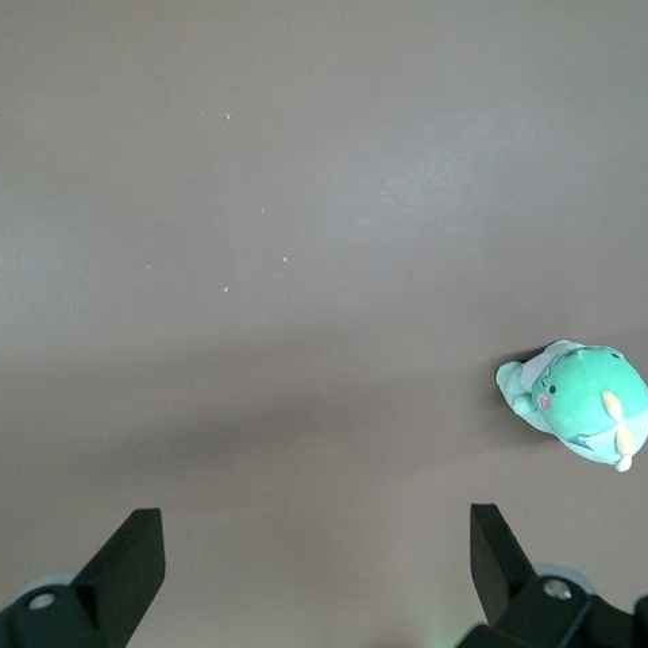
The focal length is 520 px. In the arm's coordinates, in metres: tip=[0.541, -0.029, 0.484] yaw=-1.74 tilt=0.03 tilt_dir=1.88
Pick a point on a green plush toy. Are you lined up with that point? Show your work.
Green plush toy: pixel (578, 392)
Going straight down, the gripper lands at: (348, 324)
Offset right in the image ≈ 0.216 m
Offset up in the image ≈ -0.045 m
Image right, in the arm's axes = (cos(yaw), sin(yaw)) = (cos(-1.74), sin(-1.74)) = (-0.168, -0.986)
Image up, in the arm's axes = (-sin(yaw), cos(yaw)) = (0.986, -0.168)
Move = offset right * image right + offset up * image up = 0.216 * (-0.168, -0.986) + (-0.045) * (0.986, -0.168) = (-0.081, -0.205) m
Goal = tip + move = (0.541, -0.029) + (-0.081, -0.205) = (0.460, -0.234) m
Distance to move = sqrt((-0.081)^2 + (-0.205)^2) = 0.220 m
Lined up (within 0.02 m)? 0.220 >= 0.02, so no
